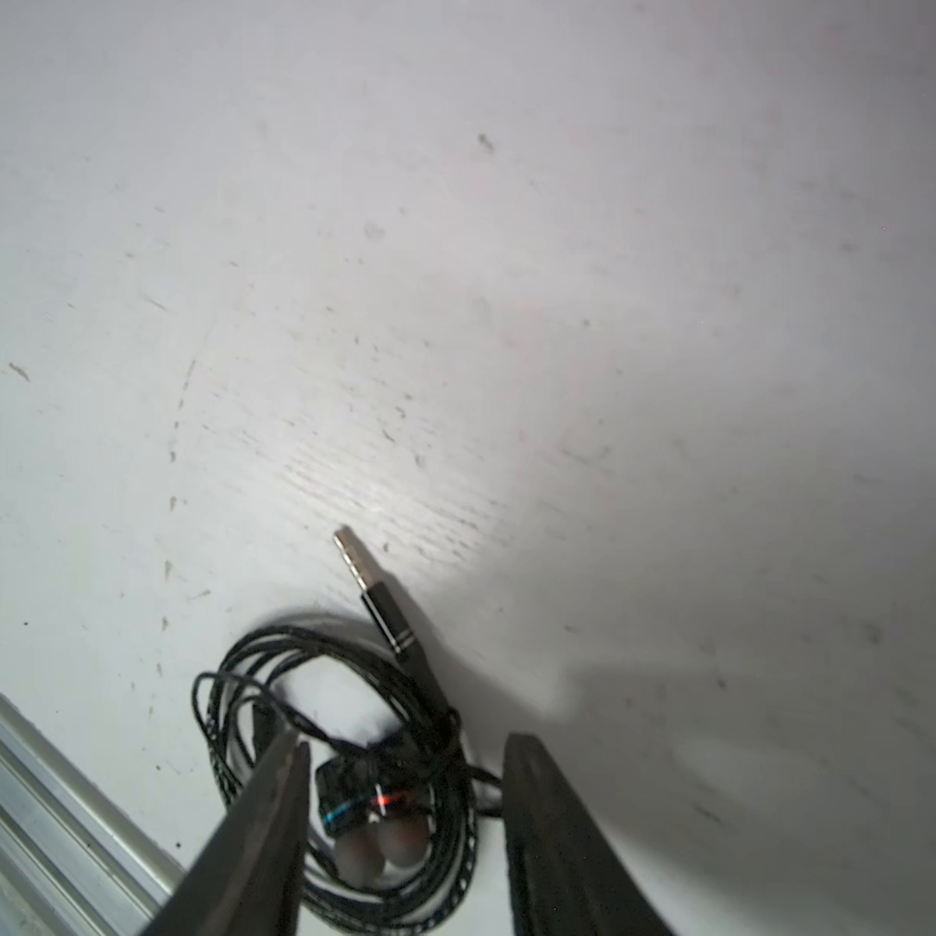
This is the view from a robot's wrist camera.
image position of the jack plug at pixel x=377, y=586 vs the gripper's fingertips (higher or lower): Higher.
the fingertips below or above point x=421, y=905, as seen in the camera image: Above.
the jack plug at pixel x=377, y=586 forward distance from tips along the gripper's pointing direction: 3.0 centimetres.
